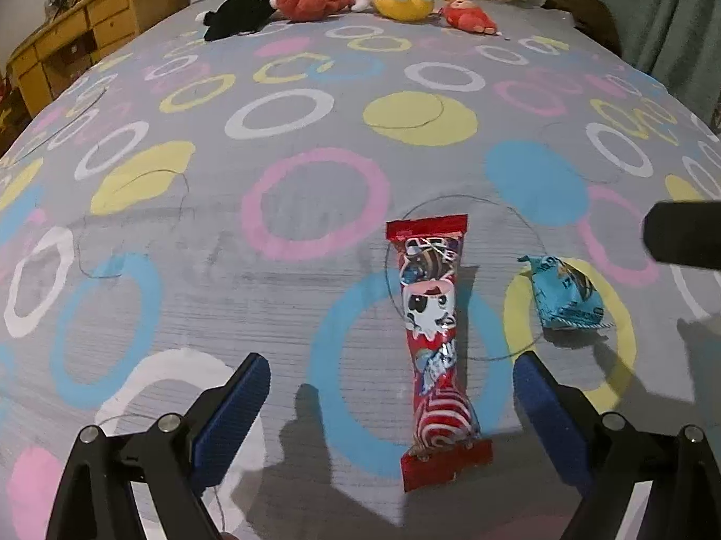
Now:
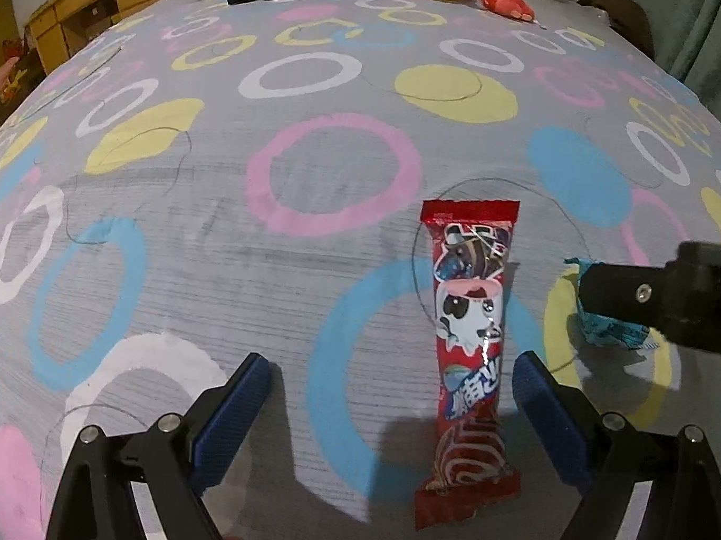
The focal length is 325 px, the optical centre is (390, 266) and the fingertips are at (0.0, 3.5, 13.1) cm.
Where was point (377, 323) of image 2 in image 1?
[361, 325]
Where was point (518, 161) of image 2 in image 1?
[477, 177]
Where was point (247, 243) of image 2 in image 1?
[248, 269]
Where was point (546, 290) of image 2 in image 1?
[504, 286]
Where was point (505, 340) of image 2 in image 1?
[468, 330]
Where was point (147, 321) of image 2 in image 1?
[167, 340]
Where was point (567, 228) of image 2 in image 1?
[524, 231]
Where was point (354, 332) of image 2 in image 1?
[342, 334]
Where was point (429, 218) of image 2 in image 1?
[393, 236]
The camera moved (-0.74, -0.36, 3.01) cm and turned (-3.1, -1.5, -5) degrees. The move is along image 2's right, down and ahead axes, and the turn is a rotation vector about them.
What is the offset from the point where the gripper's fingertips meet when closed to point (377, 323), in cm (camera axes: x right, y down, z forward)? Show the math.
Match in image 1: (361, 325)
Lens distortion: small
Without the rotation = (361, 325) rotated by (3.1, 1.5, 5) degrees = (366, 305)
Disparity in y = 305 - 323 = -18 px
Pixels from centre = 305 - 266 = 39 px
Depth = (focal length * move down - pixels from centre * move ahead) / disparity = (325 * (-0.36) - 39 * 3.01) / (-18) = (-117 - 117.39) / (-18) = -234.39 / (-18) = 13.0 cm
Right of the camera = (x - centre x) * depth / focal length = (377 - 390) * 13.0 / 325 = -0.5 cm
Down from the camera = (y - centre y) * depth / focal length = (323 - 266) * 13.0 / 325 = 2.3 cm
From the fingertips = (right, down, depth) - fingertips = (-0.5, 2.3, 13.0) - (0.0, 3.5, 13.1) = (-0.5, -1.2, -0.1) cm
Would the fingertips close on that exact spot? maybe
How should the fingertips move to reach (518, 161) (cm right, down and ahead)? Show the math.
Match in image 1: (477, 177)
Lens distortion: too large to triangulate
Depth: about 19.7 cm
Right of the camera: about 8.5 cm
Down from the camera: about -7.0 cm
From the fingertips = (right, down, depth) - fingertips = (8.5, -7.0, 19.7) - (0.0, 3.5, 13.1) = (8.5, -10.5, 6.6) cm
Would the fingertips close on that exact spot? no
